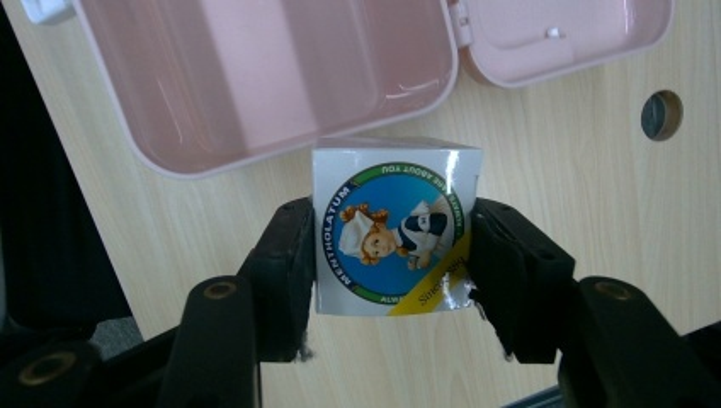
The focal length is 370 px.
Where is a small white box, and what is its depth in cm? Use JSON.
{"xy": [393, 184], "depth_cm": 9.2}
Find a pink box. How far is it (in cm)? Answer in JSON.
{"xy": [244, 79], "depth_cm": 28.2}
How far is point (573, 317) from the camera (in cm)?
6.9
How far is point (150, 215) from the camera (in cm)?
28.5
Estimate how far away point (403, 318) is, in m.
0.343
